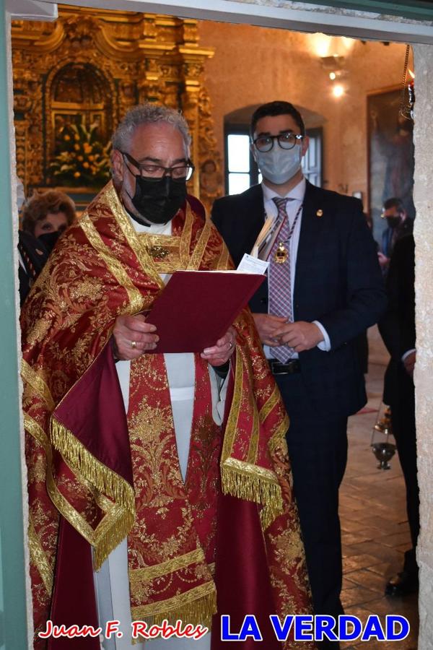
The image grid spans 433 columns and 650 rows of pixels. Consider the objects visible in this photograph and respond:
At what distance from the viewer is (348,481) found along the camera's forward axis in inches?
239

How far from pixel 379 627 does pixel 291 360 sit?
1296 millimetres

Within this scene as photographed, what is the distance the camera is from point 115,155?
281cm

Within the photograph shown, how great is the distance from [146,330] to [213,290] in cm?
25

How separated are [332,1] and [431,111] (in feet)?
1.65

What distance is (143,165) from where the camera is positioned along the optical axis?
8.82 ft

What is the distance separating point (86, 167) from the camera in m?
10.1

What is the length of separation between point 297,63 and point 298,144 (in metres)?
9.43

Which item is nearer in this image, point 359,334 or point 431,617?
point 431,617

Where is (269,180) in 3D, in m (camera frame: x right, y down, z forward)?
(0.22, -0.61, 3.41)

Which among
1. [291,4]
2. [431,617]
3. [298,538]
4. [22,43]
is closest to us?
[291,4]

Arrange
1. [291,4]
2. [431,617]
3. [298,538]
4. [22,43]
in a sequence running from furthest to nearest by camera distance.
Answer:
[22,43] > [298,538] > [431,617] > [291,4]

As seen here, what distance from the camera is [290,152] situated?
131 inches

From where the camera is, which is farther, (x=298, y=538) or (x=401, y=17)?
(x=298, y=538)

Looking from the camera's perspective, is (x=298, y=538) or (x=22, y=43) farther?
(x=22, y=43)

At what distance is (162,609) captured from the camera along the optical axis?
273 centimetres

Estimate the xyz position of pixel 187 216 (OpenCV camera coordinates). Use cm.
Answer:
(-10, -39, 293)

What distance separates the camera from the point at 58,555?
2.63 meters

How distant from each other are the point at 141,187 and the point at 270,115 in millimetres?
908

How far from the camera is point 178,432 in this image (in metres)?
2.82

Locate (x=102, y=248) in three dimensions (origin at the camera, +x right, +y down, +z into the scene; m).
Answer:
(-0.38, -0.25, 2.70)

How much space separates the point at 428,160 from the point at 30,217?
2.69 m

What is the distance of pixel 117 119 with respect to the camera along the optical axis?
10586mm
